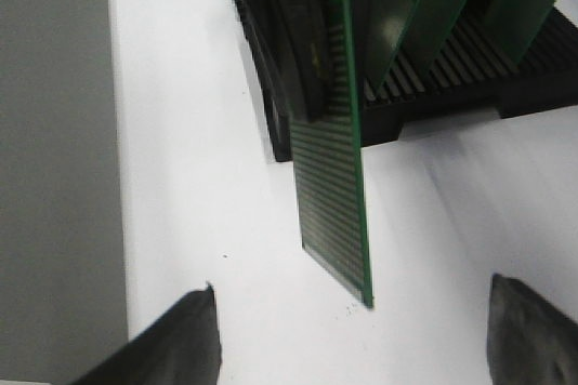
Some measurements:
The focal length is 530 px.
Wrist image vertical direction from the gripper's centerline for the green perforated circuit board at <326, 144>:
Up
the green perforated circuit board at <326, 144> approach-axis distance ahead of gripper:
5 cm
